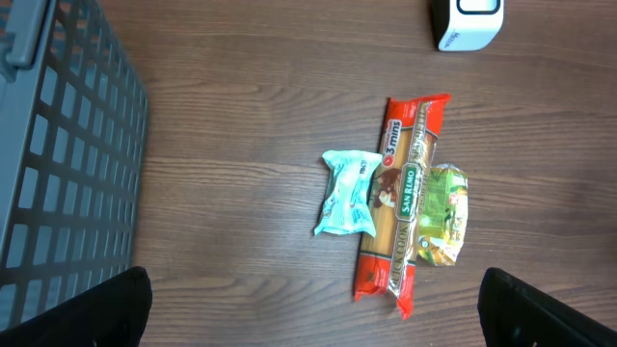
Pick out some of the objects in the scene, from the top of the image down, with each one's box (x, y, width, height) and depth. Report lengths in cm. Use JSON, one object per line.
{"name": "gray plastic basket", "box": [0, 0, 148, 330], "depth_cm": 25.4}
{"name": "white device", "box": [432, 0, 72, 51], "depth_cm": 47.8}
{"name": "red pasta package", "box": [355, 93, 95, 226], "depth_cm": 39.8}
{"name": "light blue packet", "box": [314, 150, 69, 87], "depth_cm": 42.1}
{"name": "green yellow packet", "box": [418, 164, 51, 102], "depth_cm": 41.8}

